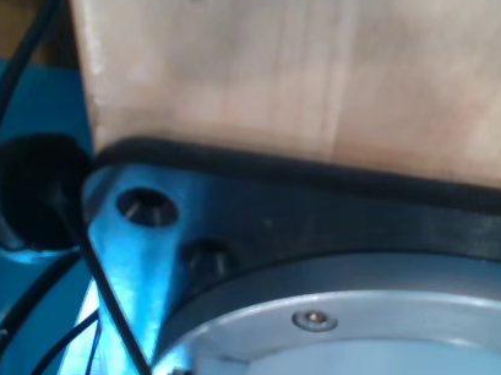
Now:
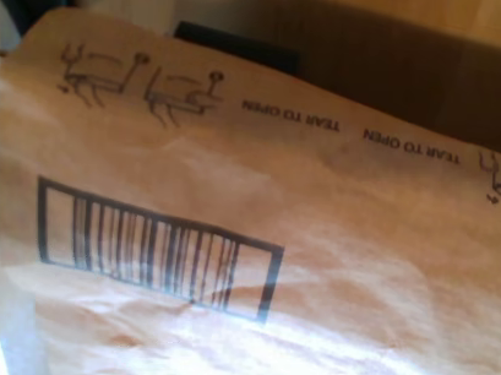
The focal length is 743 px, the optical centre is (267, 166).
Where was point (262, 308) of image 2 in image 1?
out of view
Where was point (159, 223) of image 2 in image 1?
out of view
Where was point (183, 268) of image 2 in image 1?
out of view
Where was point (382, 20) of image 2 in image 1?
out of view
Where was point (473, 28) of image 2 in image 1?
out of view
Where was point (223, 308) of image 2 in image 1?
out of view
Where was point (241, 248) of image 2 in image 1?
out of view
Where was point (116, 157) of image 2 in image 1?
out of view
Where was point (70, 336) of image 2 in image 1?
out of view
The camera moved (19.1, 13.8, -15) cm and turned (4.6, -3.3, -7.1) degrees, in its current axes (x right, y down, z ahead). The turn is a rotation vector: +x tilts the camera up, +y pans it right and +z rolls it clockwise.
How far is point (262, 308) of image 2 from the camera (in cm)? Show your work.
Same point in image 1: out of view, so can't triangulate
Depth by eye ≈ 23.1 cm
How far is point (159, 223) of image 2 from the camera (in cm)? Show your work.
Same point in image 1: out of view, so can't triangulate
Depth by eye ≈ 21.7 cm
